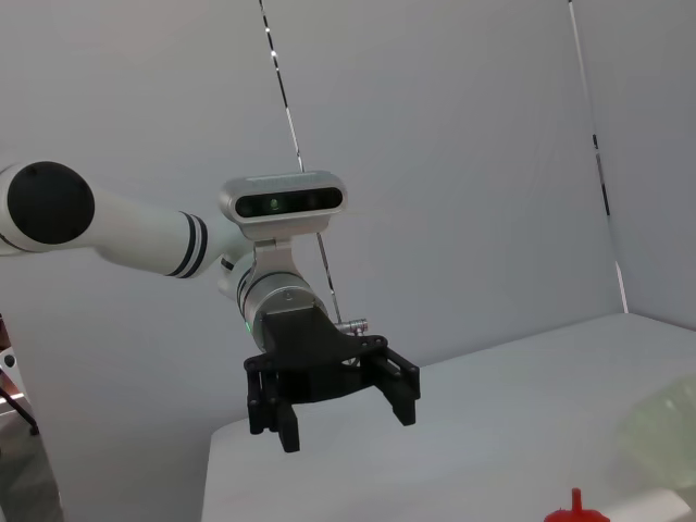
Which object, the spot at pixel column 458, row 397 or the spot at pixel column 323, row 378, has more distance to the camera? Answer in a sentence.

Of the spot at pixel column 458, row 397 and the spot at pixel column 323, row 378, the one sitting further away is the spot at pixel column 458, row 397.

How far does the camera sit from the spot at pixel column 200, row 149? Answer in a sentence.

The depth of the spot at pixel column 200, row 149 is 85.2 cm.

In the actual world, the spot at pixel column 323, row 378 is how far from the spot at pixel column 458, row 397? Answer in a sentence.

The spot at pixel column 458, row 397 lies at a distance from the spot at pixel column 323, row 378 of about 40.6 cm.

